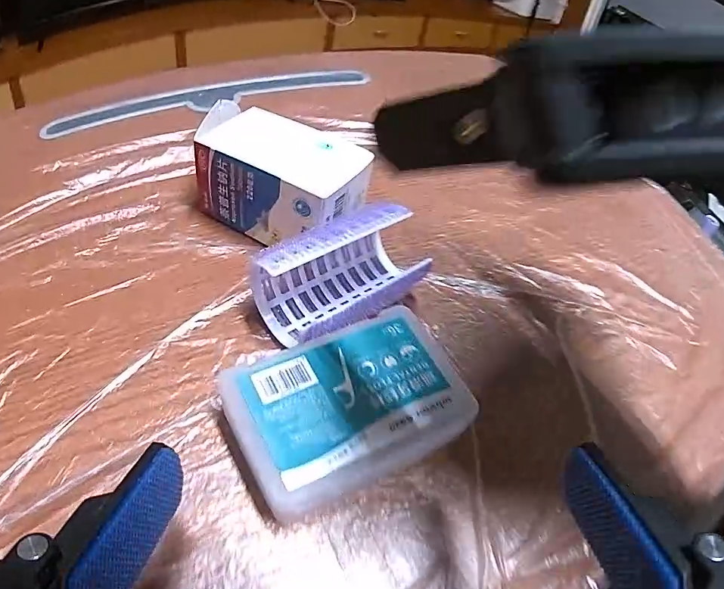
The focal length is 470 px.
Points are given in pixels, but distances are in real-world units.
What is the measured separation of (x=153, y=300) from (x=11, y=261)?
9.7 centimetres

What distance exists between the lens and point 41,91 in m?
1.145

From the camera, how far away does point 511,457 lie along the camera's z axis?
179 millimetres

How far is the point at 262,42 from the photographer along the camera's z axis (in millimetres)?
1502

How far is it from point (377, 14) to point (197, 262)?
1.819 meters

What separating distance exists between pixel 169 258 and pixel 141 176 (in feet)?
0.257

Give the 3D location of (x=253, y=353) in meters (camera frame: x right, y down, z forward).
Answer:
(-0.046, 0.024, 0.193)

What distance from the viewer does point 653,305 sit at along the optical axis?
0.847ft

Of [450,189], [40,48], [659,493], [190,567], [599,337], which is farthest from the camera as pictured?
[40,48]

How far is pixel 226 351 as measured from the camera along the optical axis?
19.1 cm

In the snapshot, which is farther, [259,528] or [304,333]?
[304,333]

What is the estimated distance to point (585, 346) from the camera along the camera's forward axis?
0.226 metres

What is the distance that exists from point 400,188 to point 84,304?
0.632 feet

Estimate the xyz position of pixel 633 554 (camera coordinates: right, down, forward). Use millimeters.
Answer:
(52, 48, 67)

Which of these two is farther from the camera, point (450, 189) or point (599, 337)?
point (450, 189)

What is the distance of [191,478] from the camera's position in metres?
0.153

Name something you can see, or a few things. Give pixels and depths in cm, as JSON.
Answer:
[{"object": "white medicine box", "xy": [284, 171], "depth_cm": 20.6}, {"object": "teal label", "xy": [345, 413], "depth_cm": 15.3}, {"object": "curled purple blister sheet", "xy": [337, 277], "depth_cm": 20.8}]

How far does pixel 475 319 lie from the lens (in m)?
0.225
